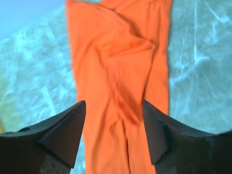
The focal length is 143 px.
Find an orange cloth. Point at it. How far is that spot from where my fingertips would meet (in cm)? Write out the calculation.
Where the fingertips would meet: pixel (113, 104), depth ≈ 14.9 cm
Orange cloth: pixel (119, 72), depth ≈ 28.6 cm
Forward = object depth - fingertip depth = 28.6 - 14.9 = 13.7 cm
Right of the fingertips ≈ 0.7 cm
Down from the fingertips ≈ -4.6 cm
Straight-line distance = √(forward² + right² + down²) = √(13.7² + 0.7² + (-4.6)²) = 14.5 cm
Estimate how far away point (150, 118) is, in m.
0.112
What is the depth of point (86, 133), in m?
0.362
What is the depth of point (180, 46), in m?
0.255
